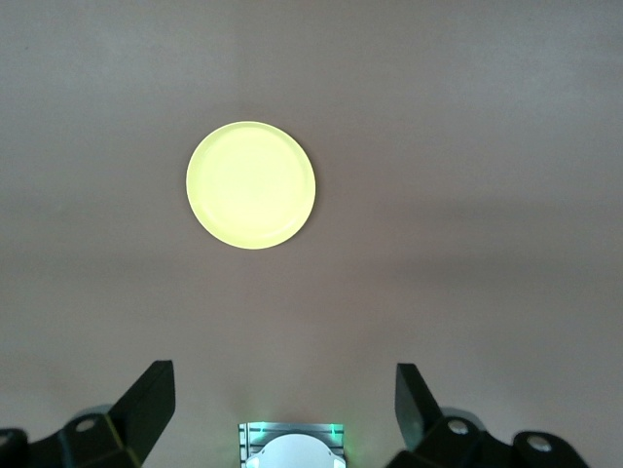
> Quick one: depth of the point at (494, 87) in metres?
0.515
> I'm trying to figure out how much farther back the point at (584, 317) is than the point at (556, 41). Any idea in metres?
0.123
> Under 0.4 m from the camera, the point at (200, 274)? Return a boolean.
false
